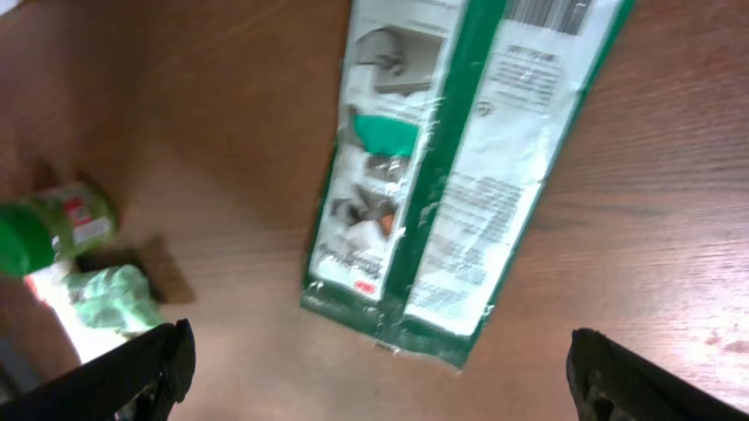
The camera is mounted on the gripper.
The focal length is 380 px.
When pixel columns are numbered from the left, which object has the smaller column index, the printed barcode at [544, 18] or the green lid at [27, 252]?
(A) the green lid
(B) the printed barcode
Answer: A
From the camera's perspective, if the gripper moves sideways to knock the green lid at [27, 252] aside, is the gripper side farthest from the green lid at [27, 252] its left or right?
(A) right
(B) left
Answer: A
